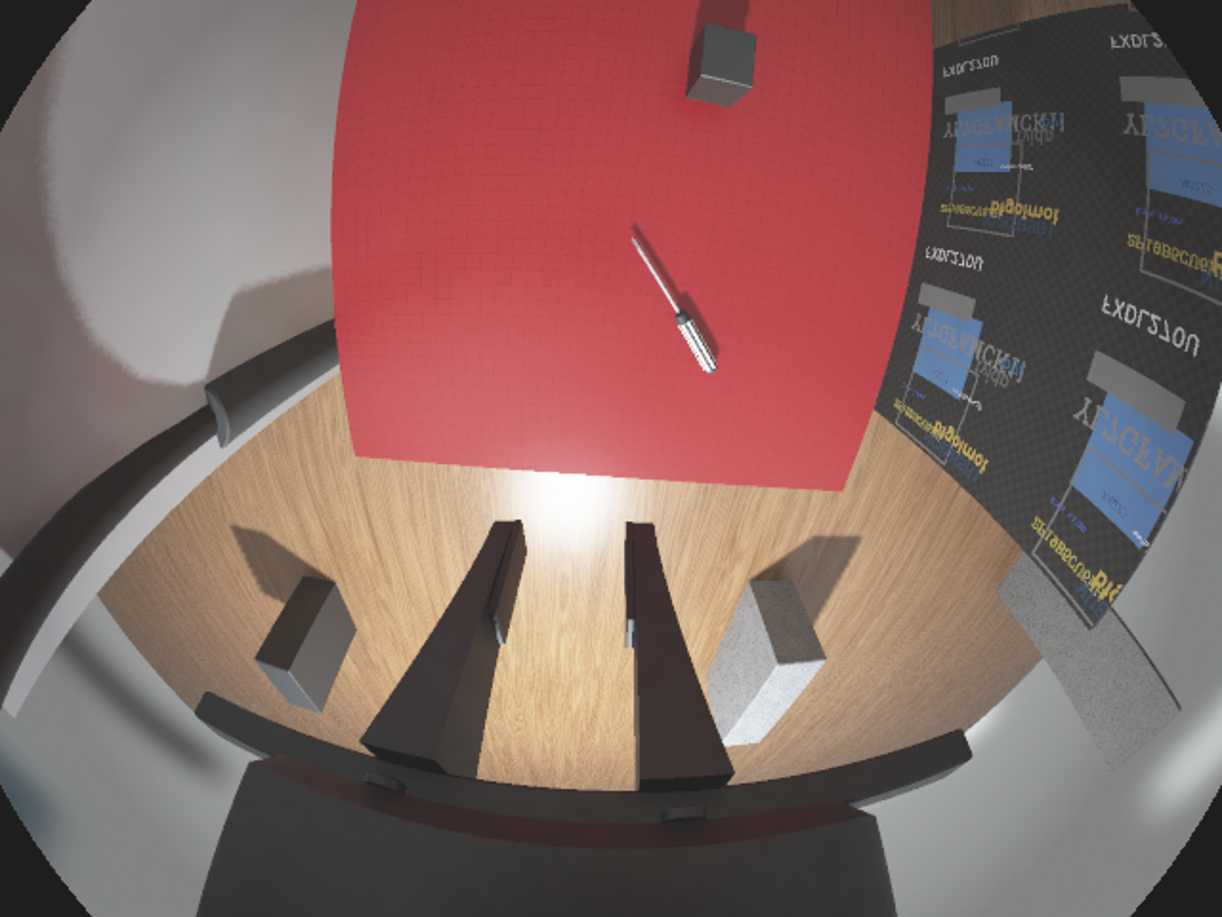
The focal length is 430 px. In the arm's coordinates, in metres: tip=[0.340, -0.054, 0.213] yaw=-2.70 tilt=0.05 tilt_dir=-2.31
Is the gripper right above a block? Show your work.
Block: at (720, 65)
Where the gripper would land: (592, 306)
Gap right in the image ≈ 0.089 m
Gap up in the image ≈ 0.189 m
Image right, in the arm's axes = (cos(yaw), sin(yaw)) = (cos(-2.70), sin(-2.70)) = (-0.904, -0.427)
Image up, in the arm's axes = (-sin(yaw), cos(yaw)) = (0.427, -0.904)
Move = gap right × image right + gap up × image up = 0.089 × (-0.904, -0.427) + 0.189 × (0.427, -0.904) = (0.000, -0.209) m
Target = tip + move = (0.340, -0.054) + (0.000, -0.209) = (0.340, -0.263) m
Distance to move = √(0.000² + (-0.209)²) = 0.209 m
Lined up (within 0.02 m)? 0.209 ≥ 0.02, so no
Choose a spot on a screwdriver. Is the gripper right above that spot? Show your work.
Screwdriver: at (684, 321)
Where the gripper would land: (592, 306)
Gap right in the image ≈ 0.074 m
Gap up in the image ≈ -0.012 m
Image right, in the arm's axes = (cos(yaw), sin(yaw)) = (cos(-2.70), sin(-2.70)) = (-0.904, -0.427)
Image up, in the arm's axes = (-sin(yaw), cos(yaw)) = (0.427, -0.904)
Move = gap right × image right + gap up × image up = 0.074 × (-0.904, -0.427) + (-0.012) × (0.427, -0.904) = (-0.072, -0.021) m
Target = tip + move = (0.340, -0.054) + (-0.072, -0.021) = (0.268, -0.075) m
Distance to move = √((-0.072)² + (-0.021)²) = 0.075 m
Lined up (within 0.02 m)? 0.075 ≥ 0.02, so no
